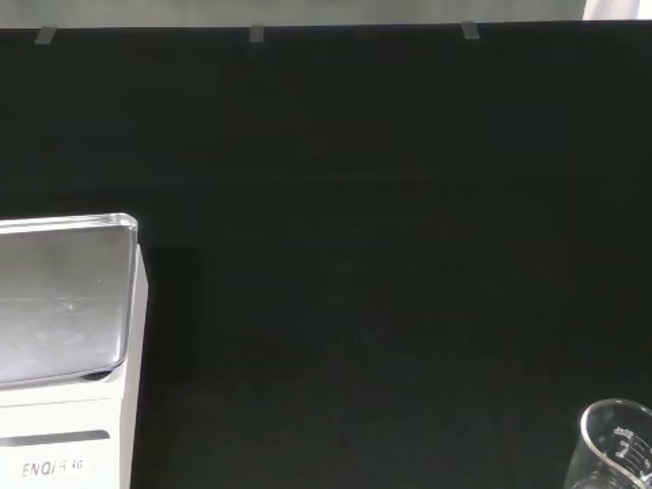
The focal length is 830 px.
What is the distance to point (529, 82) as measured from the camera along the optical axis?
0.95 metres

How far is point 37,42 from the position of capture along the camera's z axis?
994mm

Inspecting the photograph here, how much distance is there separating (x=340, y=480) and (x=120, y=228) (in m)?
0.25

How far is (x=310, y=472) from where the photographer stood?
0.57 m

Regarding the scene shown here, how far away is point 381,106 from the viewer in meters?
0.91

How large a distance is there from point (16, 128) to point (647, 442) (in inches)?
26.16

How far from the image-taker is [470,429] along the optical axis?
0.60m

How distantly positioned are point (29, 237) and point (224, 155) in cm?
25.4

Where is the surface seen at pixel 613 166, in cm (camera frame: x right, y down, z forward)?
(28.6, -7.8, 83.4)

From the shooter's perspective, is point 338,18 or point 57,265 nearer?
point 57,265

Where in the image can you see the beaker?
[617, 466]

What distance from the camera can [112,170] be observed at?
0.81 meters

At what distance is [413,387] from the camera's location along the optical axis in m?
0.62

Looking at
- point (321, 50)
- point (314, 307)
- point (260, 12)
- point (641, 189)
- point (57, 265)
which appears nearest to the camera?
point (57, 265)

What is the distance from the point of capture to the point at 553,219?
77.1cm

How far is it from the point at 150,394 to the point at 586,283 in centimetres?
37.1

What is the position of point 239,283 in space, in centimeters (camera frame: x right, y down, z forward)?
(-7.3, 3.3, 69.9)

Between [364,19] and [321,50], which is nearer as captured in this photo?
[321,50]
